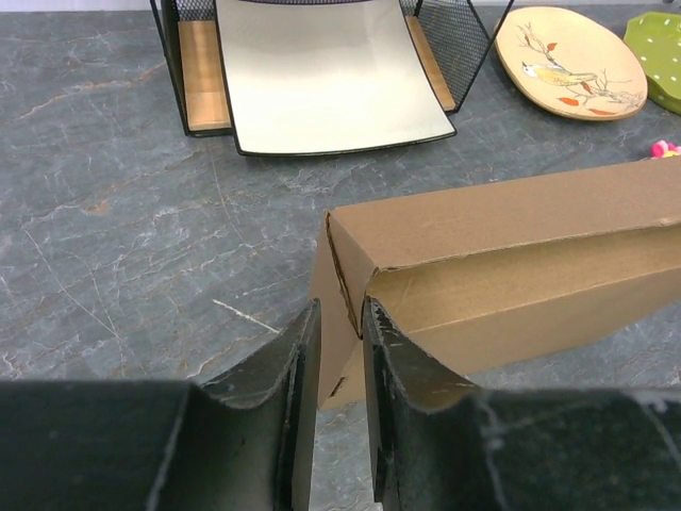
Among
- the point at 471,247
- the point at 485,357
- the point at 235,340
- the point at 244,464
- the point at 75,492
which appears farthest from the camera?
the point at 235,340

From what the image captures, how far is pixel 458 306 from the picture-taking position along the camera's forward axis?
0.206 meters

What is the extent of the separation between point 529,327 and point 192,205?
0.968 feet

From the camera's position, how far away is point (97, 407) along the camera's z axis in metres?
0.033

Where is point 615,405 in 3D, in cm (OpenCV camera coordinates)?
(2.1, 1.2, 3.3)

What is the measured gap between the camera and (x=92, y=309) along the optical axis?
0.326m

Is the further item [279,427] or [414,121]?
[414,121]

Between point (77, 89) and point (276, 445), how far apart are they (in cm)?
47.4

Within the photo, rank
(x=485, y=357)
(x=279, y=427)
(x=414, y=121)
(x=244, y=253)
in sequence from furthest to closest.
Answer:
(x=414, y=121)
(x=244, y=253)
(x=485, y=357)
(x=279, y=427)

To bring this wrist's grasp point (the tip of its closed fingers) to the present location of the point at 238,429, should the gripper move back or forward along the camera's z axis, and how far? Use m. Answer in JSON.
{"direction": "back", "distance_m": 0.098}

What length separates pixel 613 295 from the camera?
244mm

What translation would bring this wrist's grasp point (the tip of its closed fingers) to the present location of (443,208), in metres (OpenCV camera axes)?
(0.046, -0.041, 0.042)

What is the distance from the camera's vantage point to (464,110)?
18.99 inches

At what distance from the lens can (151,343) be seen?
32.2 cm

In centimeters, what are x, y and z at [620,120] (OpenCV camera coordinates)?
(34.3, -17.0, 51.6)

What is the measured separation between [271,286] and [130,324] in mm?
114

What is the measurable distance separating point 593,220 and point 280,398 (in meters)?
0.175

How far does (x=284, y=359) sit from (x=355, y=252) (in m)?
0.084

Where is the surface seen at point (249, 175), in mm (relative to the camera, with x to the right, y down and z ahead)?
(-93, -79, 401)

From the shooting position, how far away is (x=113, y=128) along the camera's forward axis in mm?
402

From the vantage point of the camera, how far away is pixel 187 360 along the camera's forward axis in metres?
0.321

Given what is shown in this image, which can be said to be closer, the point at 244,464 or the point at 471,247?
the point at 244,464

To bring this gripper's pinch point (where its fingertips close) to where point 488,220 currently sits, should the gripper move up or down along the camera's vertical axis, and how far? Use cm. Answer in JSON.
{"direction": "up", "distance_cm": 3.5}

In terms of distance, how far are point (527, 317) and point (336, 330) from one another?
11.1cm

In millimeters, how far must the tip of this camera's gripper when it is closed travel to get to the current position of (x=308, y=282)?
215

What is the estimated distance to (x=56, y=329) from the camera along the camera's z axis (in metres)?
0.316

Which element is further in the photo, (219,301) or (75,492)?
(219,301)
